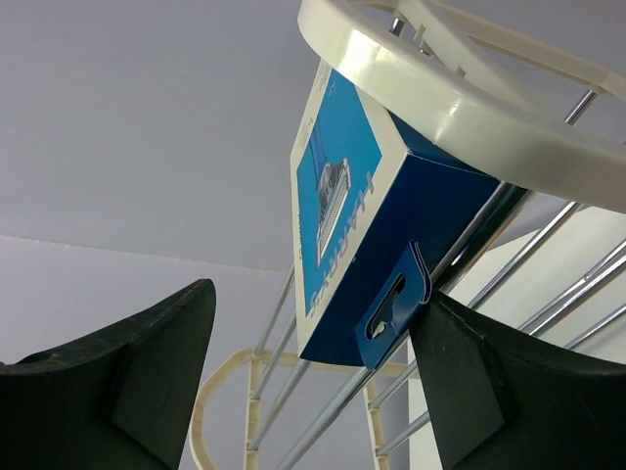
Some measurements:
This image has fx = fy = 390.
The box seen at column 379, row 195 sits 11.9cm from the camera.
Seen from the wrist camera, the box is offset from the fingertips by 2.4cm to the right.
